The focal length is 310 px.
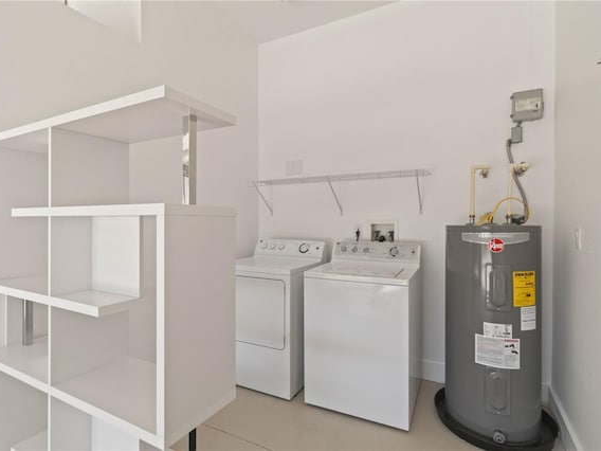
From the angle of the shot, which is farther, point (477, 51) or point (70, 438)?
point (477, 51)

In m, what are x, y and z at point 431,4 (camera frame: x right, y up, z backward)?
(0.98, 1.66, -2.32)

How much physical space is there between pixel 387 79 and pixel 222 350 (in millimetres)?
2352

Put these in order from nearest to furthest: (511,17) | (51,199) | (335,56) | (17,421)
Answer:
(51,199)
(17,421)
(511,17)
(335,56)

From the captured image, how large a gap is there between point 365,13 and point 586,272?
242 cm

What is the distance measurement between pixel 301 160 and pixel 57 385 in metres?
2.25

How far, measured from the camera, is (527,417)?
5.11 feet

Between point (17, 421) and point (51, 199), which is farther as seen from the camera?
point (17, 421)

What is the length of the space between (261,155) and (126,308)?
2277 millimetres

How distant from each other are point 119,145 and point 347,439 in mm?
1851

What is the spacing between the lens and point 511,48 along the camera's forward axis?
2.08 metres

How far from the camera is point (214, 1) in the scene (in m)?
2.47

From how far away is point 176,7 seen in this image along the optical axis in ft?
6.96

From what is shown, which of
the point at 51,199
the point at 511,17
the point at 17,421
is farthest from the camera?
the point at 511,17

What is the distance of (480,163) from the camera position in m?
2.16

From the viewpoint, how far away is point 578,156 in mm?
1531

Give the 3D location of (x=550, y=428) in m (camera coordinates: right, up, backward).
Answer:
(1.40, -1.13, -1.71)

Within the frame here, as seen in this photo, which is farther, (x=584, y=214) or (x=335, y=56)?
(x=335, y=56)

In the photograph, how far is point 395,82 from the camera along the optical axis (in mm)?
2457

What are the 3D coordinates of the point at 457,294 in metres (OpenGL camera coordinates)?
(0.88, -0.39, -1.73)

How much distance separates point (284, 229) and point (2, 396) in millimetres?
2026

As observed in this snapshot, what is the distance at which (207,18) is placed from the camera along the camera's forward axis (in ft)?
7.96

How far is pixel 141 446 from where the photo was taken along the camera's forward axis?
1103mm
